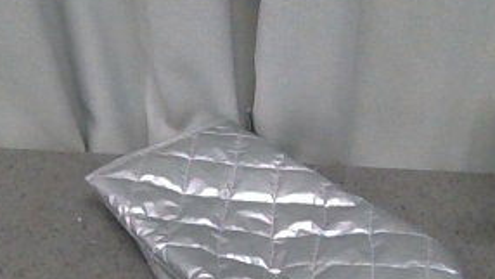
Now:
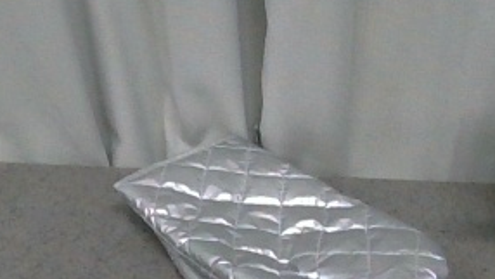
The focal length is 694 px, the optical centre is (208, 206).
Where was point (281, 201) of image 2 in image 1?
[274, 198]
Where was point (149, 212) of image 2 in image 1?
[124, 210]
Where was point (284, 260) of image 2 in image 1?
[276, 270]
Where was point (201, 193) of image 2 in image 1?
[184, 187]
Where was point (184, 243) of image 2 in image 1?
[161, 249]
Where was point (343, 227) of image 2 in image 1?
[344, 231]
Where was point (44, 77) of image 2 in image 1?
[9, 52]
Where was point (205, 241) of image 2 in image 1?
[185, 248]
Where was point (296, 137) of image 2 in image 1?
[293, 122]
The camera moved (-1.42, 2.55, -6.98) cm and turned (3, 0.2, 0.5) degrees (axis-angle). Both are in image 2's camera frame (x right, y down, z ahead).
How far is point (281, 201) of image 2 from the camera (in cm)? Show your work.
Match in image 1: (274, 198)
Lens distortion: small
With the camera's turn undone = (274, 198) rotated by (-3, -0.2, -0.5) degrees = (272, 234)
Shift in y = 234 - 201 = 33 px
Pixels from centre = 234 - 206 = 28 px
Depth = (focal length * move down - pixels from centre * move ahead) / shift = (694 * 2.55 - 28 * (-6.98)) / 33 = (1769.7 - (-195.44)) / 33 = 1965.14 / 33 = 59.5 cm
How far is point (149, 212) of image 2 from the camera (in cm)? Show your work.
Match in image 1: (124, 210)
Lens distortion: small
With the camera's turn undone = (124, 210) rotated by (-3, -0.2, -0.5) degrees = (122, 247)
Shift in y = 247 - 212 = 35 px
Pixels from centre = 247 - 206 = 41 px
Depth = (focal length * move down - pixels from centre * move ahead) / shift = (694 * 2.55 - 41 * (-6.98)) / 35 = (1769.7 - (-286.18)) / 35 = 2055.88 / 35 = 58.7 cm
